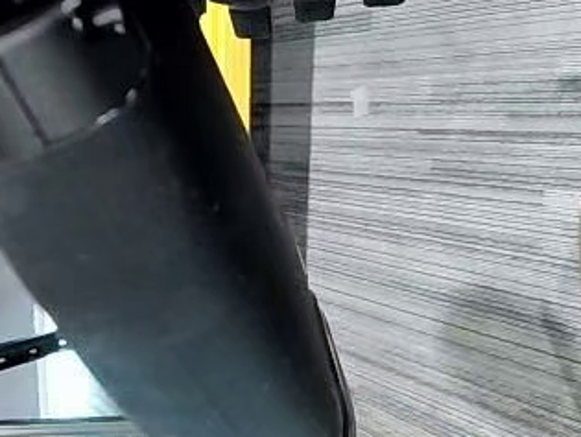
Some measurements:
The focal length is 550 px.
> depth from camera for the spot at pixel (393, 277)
Approximately 31.7 inches.
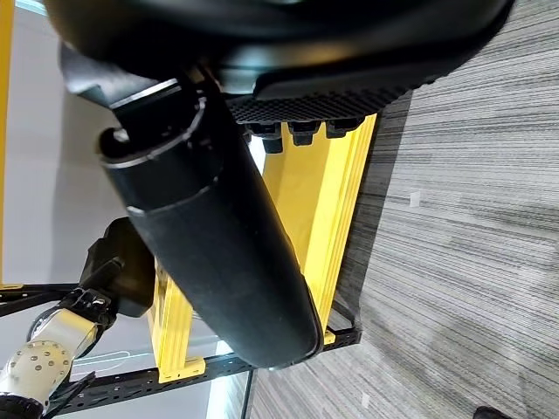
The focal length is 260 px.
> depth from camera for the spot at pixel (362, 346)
Approximately 32.3 inches.
